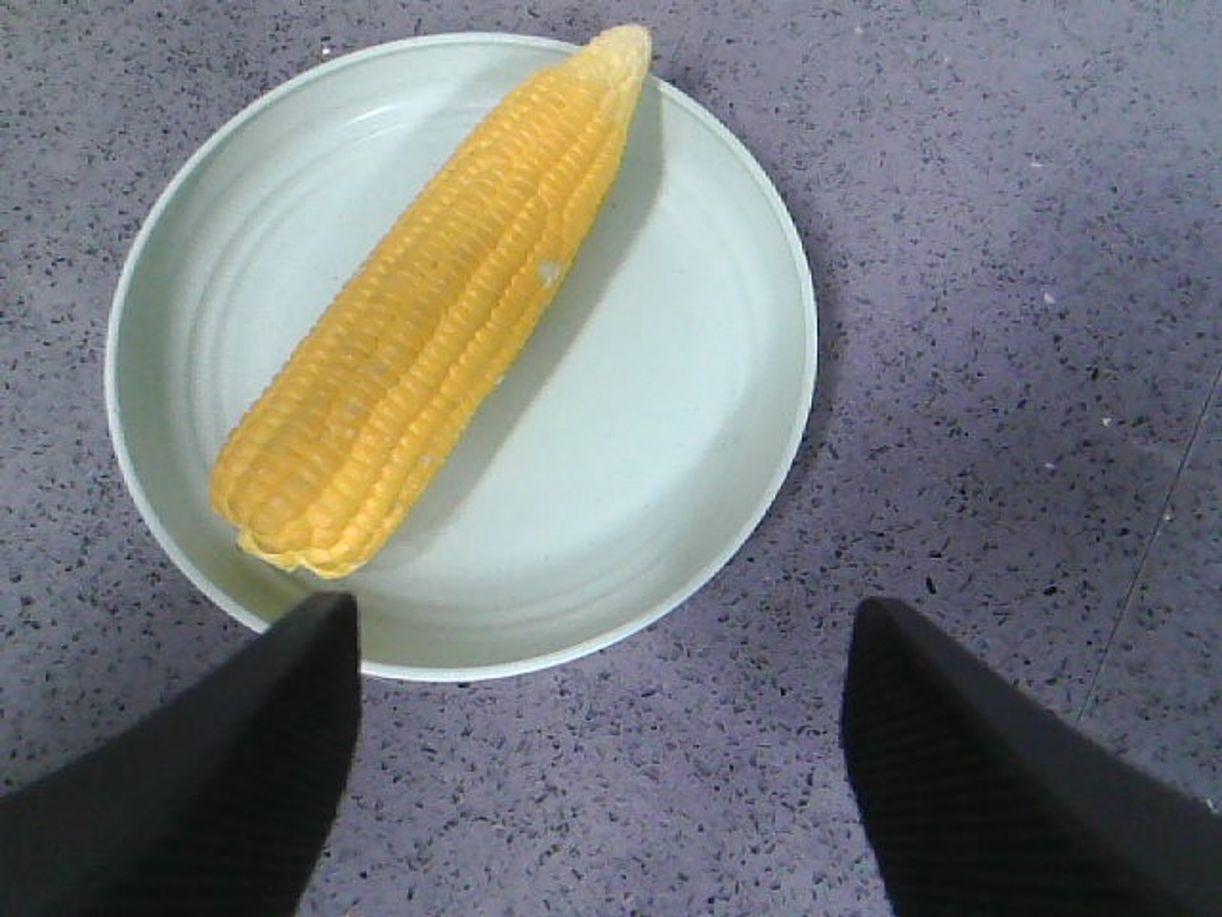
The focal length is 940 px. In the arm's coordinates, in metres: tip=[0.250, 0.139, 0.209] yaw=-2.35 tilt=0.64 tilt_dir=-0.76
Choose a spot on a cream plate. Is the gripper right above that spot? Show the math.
Cream plate: pixel (621, 463)
Spot straight below the gripper: (606, 676)
Offset right in the image ≈ 0.003 m
Offset up in the image ≈ 0.059 m
Image right, in the arm's axes = (cos(yaw), sin(yaw)) = (cos(-2.35), sin(-2.35)) = (-0.703, -0.711)
Image up, in the arm's axes = (-sin(yaw), cos(yaw)) = (0.711, -0.703)
Move = offset right * image right + offset up * image up = 0.003 * (-0.703, -0.711) + 0.059 * (0.711, -0.703) = (0.040, -0.044) m
New position = tip + move = (0.250, 0.139) + (0.040, -0.044) = (0.290, 0.095) m
Length of the move = sqrt(0.040^2 + (-0.044)^2) = 0.059 m
Lined up (within 0.02 m)? 0.059 >= 0.02, so no
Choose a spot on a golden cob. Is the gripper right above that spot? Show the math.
Golden cob: pixel (325, 467)
Spot straight below the gripper: (606, 676)
Offset right in the image ≈ -0.068 m
Offset up in the image ≈ 0.046 m
Image right, in the arm's axes = (cos(yaw), sin(yaw)) = (cos(-2.35), sin(-2.35)) = (-0.703, -0.711)
Image up, in the arm's axes = (-sin(yaw), cos(yaw)) = (0.711, -0.703)
Move = offset right * image right + offset up * image up = -0.068 * (-0.703, -0.711) + 0.046 * (0.711, -0.703) = (0.081, 0.016) m
New position = tip + move = (0.250, 0.139) + (0.081, 0.016) = (0.331, 0.155) m
Length of the move = sqrt(0.081^2 + 0.016^2) = 0.083 m
Lined up (within 0.02 m)? 0.083 >= 0.02, so no
